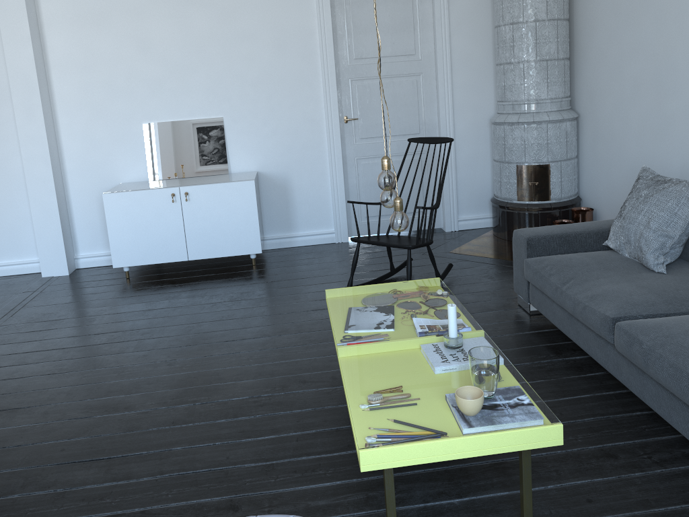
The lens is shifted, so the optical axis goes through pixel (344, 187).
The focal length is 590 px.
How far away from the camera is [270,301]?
4085 mm

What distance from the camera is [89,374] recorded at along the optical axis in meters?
3.19

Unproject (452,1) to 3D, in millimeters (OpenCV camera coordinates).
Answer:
(963, -1666, 5286)

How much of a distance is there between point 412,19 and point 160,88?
231cm

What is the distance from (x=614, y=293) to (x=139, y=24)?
4.22 meters

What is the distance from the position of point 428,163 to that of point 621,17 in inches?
79.8

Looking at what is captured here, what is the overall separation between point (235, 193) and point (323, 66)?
1392 millimetres

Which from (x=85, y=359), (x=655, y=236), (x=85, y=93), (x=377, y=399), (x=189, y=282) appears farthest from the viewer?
(x=377, y=399)

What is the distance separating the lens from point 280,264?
195 inches

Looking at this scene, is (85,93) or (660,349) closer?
(660,349)

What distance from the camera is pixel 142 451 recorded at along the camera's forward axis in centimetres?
245

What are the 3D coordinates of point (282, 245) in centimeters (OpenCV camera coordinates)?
(-57, 53, 546)

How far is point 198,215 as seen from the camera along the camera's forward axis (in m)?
4.80

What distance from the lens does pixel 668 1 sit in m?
3.75

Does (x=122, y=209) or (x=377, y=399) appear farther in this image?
(x=377, y=399)

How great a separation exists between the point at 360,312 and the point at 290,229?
4647 millimetres

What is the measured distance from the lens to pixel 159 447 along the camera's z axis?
2470 mm

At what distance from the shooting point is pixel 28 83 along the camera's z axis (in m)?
4.85

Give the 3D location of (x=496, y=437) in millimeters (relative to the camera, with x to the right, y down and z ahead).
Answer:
(439, 720, 1708)

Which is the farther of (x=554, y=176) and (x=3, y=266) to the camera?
(x=3, y=266)

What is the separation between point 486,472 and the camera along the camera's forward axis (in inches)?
84.7

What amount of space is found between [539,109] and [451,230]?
1.41 meters

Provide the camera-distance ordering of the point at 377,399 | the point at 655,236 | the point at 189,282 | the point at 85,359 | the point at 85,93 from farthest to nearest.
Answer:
the point at 377,399 > the point at 85,93 > the point at 189,282 > the point at 85,359 > the point at 655,236
